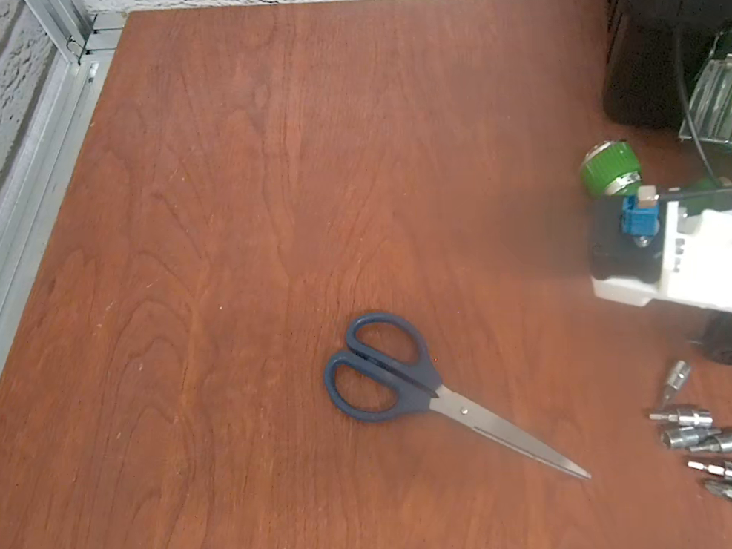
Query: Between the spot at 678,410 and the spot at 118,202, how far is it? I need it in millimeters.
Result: Around 421 mm.
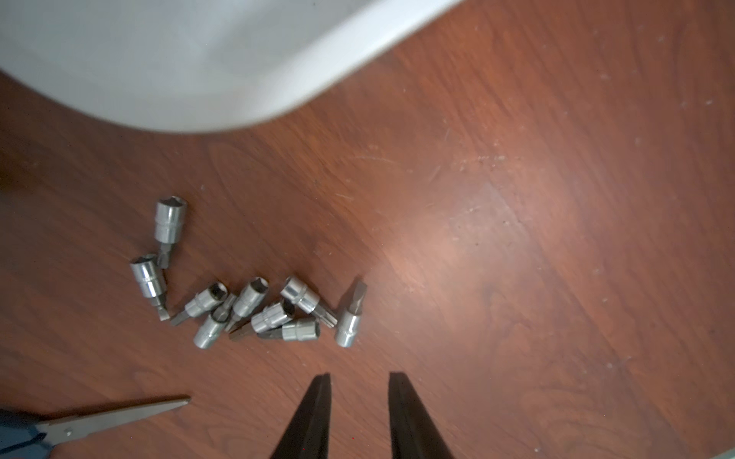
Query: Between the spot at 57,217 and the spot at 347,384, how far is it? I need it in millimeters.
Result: Around 171 mm.
